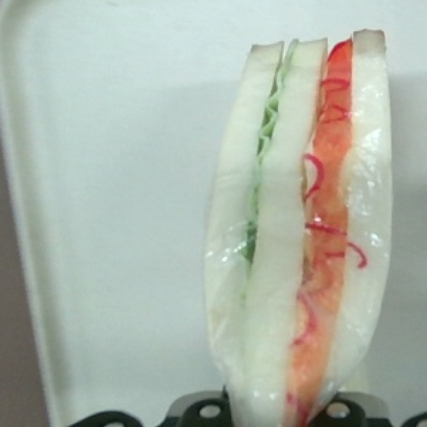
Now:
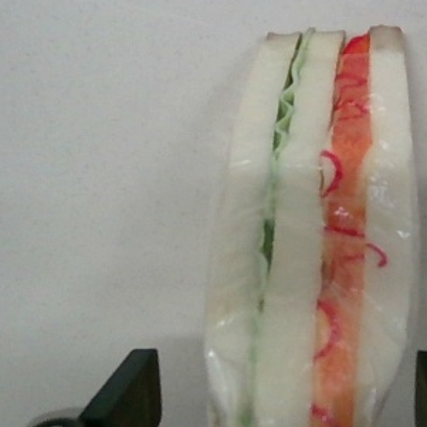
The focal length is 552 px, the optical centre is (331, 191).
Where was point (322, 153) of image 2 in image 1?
moved
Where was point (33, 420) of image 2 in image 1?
[198, 401]
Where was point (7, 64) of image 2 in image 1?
[188, 137]
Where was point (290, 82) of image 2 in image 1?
moved
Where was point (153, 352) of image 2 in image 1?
on the gripper
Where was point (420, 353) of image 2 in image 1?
on the gripper
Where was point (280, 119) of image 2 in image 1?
moved
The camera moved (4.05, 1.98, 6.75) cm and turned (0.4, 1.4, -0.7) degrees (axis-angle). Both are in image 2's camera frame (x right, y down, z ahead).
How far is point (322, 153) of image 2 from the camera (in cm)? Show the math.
Same point in image 1: it moved, so can't triangulate
Estimated depth ≈ 14.0 cm
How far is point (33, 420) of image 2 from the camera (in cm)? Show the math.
Same point in image 1: (198, 401)
Lens distortion: small
Without the rotation = (198, 401) rotated by (-0.4, -1.4, 0.7) degrees = (181, 405)
Parallax in x = 181 − 33 = 148 px
Pixels from centre = 181 − 331 = -150 px
Depth = (focal length × move right − pixels from centre × move ahead) ÷ parallax = (552 × 4.05 − (-150) × 6.75) ÷ 148 = (2235.6 − (-1012.5)) ÷ 148 = 3248.1 ÷ 148 = 21.9 cm
